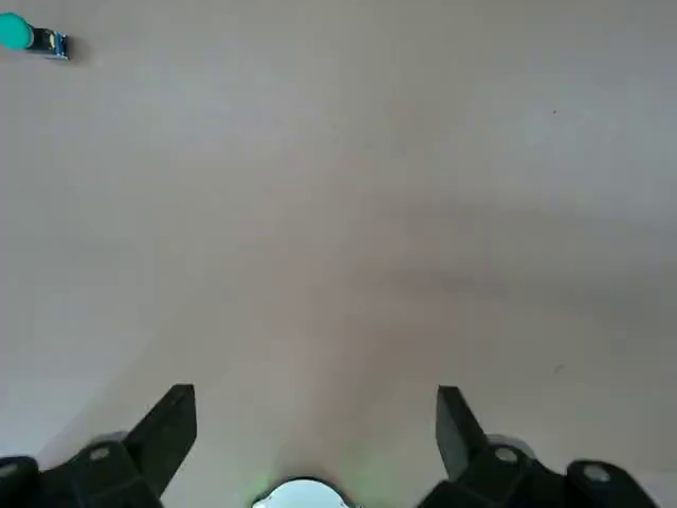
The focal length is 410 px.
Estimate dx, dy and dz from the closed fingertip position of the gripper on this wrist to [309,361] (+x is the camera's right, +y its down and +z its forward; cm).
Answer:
(-4.1, 11.2, 50.1)

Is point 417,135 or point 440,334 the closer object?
point 417,135

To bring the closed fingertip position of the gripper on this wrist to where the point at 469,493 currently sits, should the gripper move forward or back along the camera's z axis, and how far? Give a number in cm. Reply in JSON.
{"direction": "back", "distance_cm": 7.8}

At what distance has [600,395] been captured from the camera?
2.172ft

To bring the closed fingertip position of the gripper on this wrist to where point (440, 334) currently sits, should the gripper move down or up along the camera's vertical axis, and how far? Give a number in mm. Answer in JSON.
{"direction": "down", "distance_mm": 67}

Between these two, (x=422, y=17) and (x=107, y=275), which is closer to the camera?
(x=422, y=17)

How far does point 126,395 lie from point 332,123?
0.553 meters

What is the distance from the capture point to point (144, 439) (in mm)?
107

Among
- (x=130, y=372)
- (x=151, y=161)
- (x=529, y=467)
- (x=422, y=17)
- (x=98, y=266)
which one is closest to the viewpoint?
(x=529, y=467)

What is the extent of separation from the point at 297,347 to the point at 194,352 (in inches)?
6.62

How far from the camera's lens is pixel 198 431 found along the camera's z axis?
69.5 centimetres

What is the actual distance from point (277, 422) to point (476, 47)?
2.105 ft

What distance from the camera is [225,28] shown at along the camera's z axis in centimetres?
54.0

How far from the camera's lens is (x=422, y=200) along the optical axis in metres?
0.590

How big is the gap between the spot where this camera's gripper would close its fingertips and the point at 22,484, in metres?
0.090

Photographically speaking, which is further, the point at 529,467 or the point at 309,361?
the point at 309,361

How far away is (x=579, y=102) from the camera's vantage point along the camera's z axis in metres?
0.552

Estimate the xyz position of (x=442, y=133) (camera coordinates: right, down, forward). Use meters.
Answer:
(0.142, -0.174, 0.567)

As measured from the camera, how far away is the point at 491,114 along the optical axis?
55.9 cm

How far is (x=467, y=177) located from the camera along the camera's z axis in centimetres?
58.1

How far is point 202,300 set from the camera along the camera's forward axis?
0.635 m

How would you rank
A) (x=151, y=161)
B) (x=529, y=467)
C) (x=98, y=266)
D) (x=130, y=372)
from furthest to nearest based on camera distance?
1. (x=130, y=372)
2. (x=98, y=266)
3. (x=151, y=161)
4. (x=529, y=467)

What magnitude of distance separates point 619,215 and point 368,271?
372 millimetres

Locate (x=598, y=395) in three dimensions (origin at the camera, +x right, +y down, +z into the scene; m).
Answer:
(0.420, 0.221, 0.662)

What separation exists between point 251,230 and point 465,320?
355mm

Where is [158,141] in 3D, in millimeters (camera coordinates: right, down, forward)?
(-258, -168, 577)

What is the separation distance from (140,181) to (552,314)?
0.650 metres
